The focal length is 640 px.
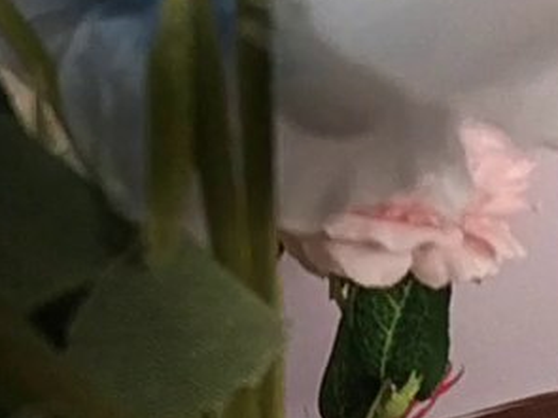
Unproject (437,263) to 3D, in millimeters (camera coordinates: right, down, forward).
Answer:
(34, 12, 134)

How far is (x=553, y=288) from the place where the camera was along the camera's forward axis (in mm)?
532

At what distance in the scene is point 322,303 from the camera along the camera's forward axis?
0.520 meters

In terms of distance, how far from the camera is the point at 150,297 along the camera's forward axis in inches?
2.57

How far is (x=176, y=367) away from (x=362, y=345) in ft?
0.370

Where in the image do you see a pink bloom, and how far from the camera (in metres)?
(424,233), 0.130 metres

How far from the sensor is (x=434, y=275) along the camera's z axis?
13.6cm

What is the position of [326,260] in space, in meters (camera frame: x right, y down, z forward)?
(0.010, 0.011, 0.141)

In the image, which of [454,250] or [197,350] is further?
[454,250]

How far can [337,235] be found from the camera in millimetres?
133

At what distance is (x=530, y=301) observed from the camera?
53.5cm

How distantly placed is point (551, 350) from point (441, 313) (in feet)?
1.555

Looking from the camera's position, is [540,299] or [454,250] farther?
[540,299]

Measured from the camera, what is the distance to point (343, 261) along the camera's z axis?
0.451ft

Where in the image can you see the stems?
(254,80)

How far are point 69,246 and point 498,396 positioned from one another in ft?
1.956

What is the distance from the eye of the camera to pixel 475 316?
53.7 cm
